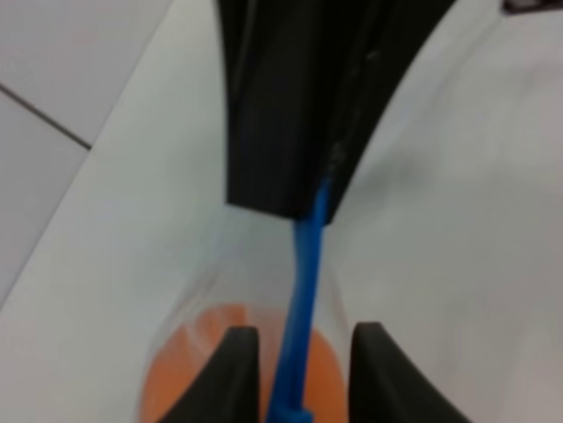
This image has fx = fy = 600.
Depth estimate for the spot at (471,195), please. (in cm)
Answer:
The camera is 26.0 cm from the spot at (471,195).
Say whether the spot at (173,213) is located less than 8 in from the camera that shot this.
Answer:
No
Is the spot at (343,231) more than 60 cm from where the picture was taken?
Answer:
No
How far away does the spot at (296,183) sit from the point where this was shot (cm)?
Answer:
Looks like 10.8 cm.
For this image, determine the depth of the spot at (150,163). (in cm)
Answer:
Around 41.1 cm.
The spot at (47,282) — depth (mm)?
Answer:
That's 428 mm.
